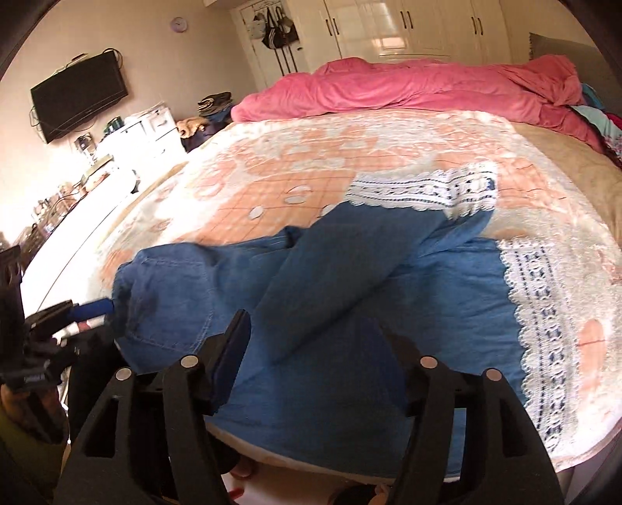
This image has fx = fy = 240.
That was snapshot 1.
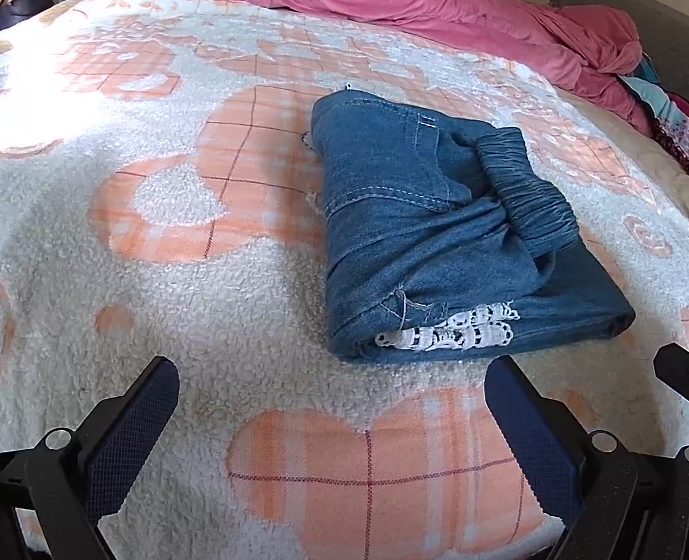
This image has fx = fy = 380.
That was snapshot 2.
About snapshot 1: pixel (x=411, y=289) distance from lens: 17.8 cm
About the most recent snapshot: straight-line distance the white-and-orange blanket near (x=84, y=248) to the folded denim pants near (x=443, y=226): 16.9 cm
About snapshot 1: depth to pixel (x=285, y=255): 21.7 cm
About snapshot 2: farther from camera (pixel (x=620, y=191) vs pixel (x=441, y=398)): pixel (x=620, y=191)
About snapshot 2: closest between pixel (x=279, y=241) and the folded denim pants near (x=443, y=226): the folded denim pants near (x=443, y=226)
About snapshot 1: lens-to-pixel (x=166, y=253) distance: 27.3 cm
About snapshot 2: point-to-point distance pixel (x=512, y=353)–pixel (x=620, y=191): 35.9 cm
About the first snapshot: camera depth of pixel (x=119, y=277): 24.1 cm
